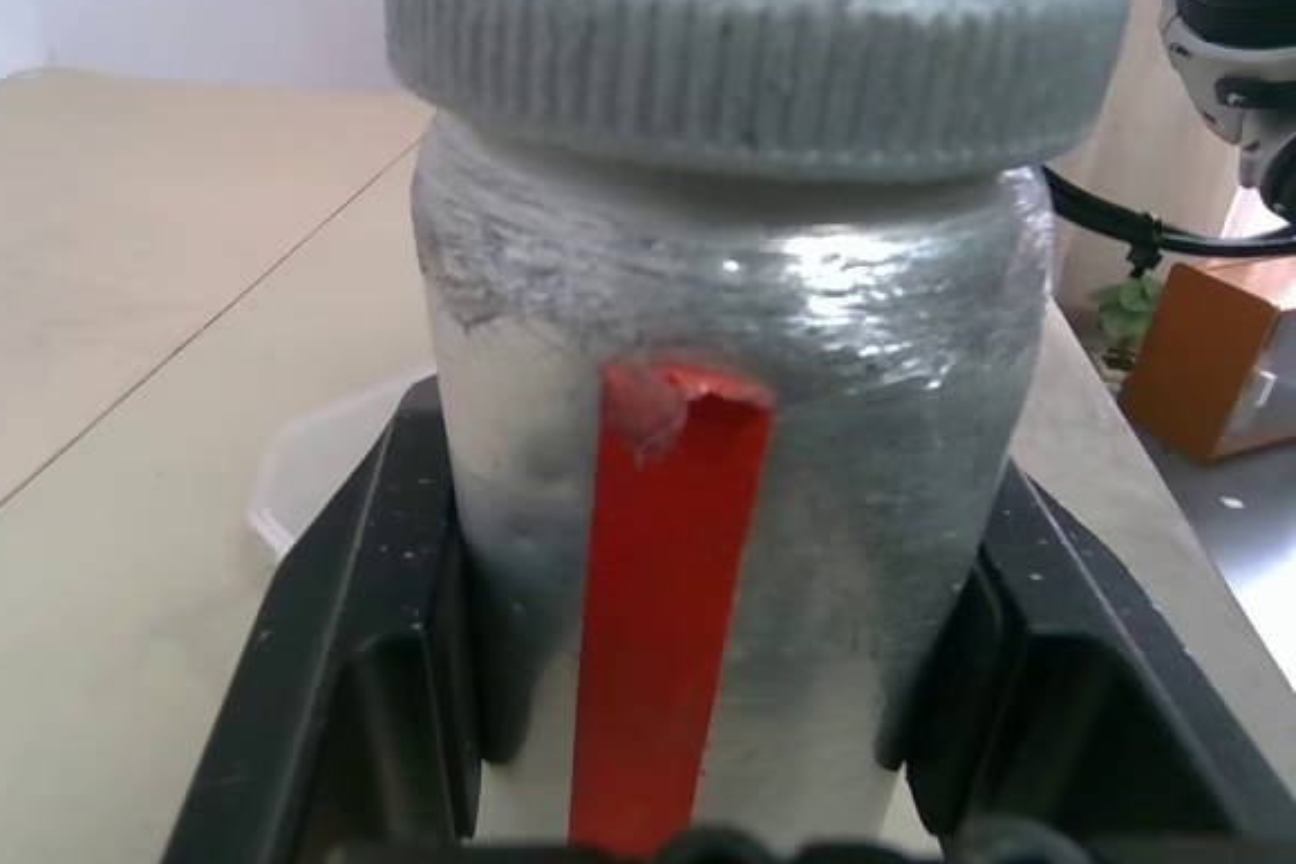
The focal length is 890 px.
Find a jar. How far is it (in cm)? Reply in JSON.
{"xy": [616, 195], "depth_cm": 5.4}
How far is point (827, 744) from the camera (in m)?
0.066
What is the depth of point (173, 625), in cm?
21.6
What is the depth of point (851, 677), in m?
0.063
